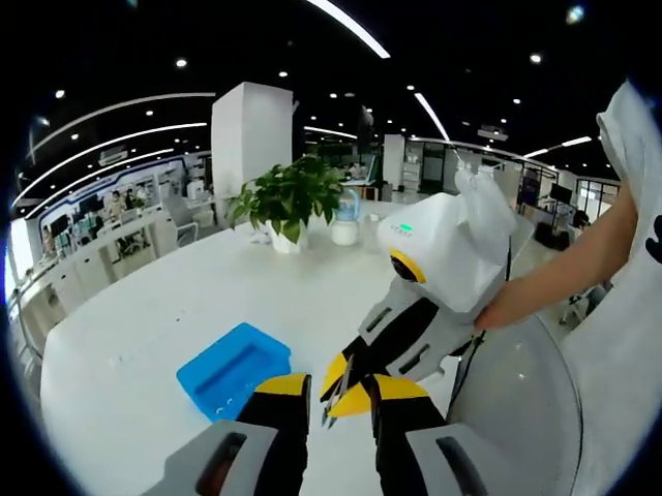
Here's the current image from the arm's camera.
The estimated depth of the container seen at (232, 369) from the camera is 31.9 cm.
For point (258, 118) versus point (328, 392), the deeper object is point (258, 118).
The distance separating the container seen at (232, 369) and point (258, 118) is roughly 312.2 cm.
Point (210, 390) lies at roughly 27.2 cm from the camera.
